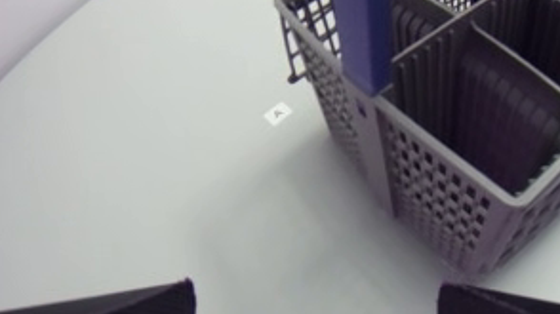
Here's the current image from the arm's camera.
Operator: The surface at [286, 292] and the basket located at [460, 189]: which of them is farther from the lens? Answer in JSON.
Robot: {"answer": "surface at [286, 292]"}
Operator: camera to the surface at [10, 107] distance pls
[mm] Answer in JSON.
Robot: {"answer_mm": 454}
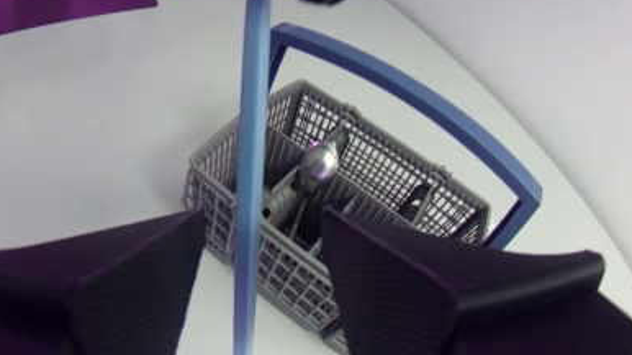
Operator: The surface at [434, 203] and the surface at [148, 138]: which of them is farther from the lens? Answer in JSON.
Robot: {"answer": "surface at [148, 138]"}
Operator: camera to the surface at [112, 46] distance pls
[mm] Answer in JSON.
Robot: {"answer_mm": 480}
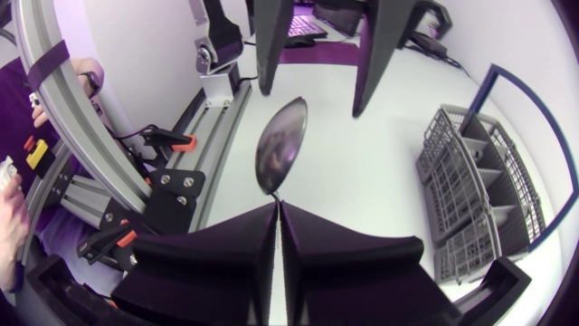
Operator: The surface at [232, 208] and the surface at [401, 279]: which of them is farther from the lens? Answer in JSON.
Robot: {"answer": "surface at [232, 208]"}
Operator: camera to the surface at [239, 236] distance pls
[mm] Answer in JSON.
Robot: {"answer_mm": 54}
